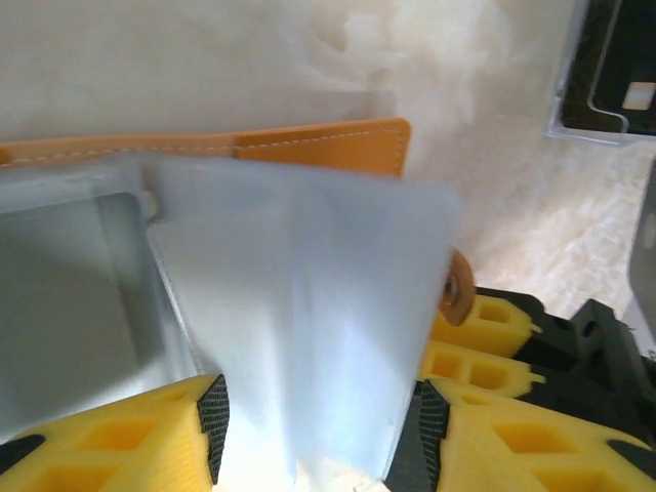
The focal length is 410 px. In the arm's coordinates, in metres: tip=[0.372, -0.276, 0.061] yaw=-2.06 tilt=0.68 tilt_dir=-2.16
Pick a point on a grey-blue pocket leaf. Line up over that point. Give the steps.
Grey-blue pocket leaf: pixel (308, 308)
Going straight down, the gripper lands at: (285, 357)
Error right in the picture ≈ 0.004 m
Error up in the picture ≈ 0.016 m
Picture right, in the arm's axes = (cos(yaw), sin(yaw)) = (cos(-2.06), sin(-2.06)) = (-0.470, -0.883)
Picture up, in the arm's axes = (-sin(yaw), cos(yaw)) = (0.883, -0.470)
Move = error right × picture right + error up × picture up = 0.004 × (-0.470, -0.883) + 0.016 × (0.883, -0.470) = (0.012, -0.011) m
New position = tip + move = (0.372, -0.276) + (0.012, -0.011) = (0.384, -0.287) m
Length of the move = √(0.012² + (-0.011)²) = 0.016 m
Already lined up (within 0.02 m)? 0.016 < 0.02, so yes
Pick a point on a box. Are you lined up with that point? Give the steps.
Box: pixel (605, 72)
Going straight down, the gripper lands at: (285, 357)
Error right in the picture ≈ 0.167 m
Error up in the picture ≈ 0.058 m
Picture right, in the arm's axes = (cos(yaw), sin(yaw)) = (cos(-2.06), sin(-2.06)) = (-0.470, -0.883)
Picture up, in the arm's axes = (-sin(yaw), cos(yaw)) = (0.883, -0.470)
Move = error right × picture right + error up × picture up = 0.167 × (-0.470, -0.883) + 0.058 × (0.883, -0.470) = (-0.027, -0.175) m
New position = tip + move = (0.372, -0.276) + (-0.027, -0.175) = (0.345, -0.451) m
Length of the move = √((-0.027)² + (-0.175)²) = 0.177 m
Lined up (within 0.02 m)? 0.177 ≥ 0.02, so no
